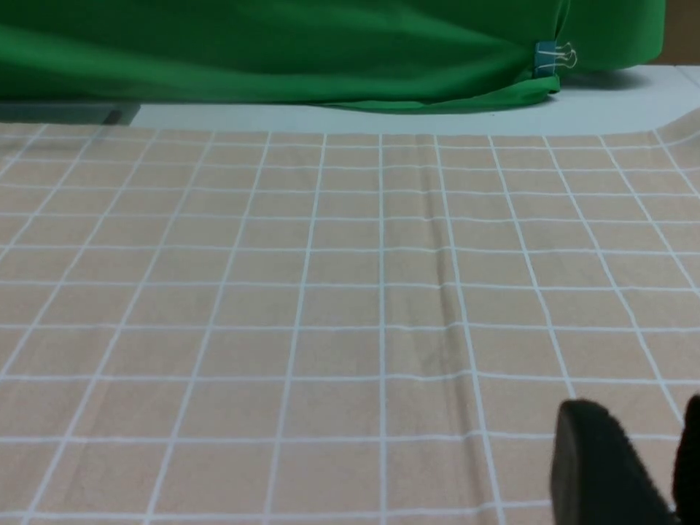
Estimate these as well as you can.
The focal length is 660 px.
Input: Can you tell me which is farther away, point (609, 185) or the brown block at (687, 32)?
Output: The brown block at (687, 32).
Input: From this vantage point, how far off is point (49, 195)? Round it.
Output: Approx. 49 cm.
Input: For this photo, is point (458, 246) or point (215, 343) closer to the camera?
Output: Point (215, 343).
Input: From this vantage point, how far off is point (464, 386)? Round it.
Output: Approx. 31 cm.
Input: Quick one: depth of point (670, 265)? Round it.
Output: Approx. 38 cm.
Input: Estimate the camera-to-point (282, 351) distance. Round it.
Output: Approx. 34 cm.
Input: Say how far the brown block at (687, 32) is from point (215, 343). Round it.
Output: Approx. 55 cm.
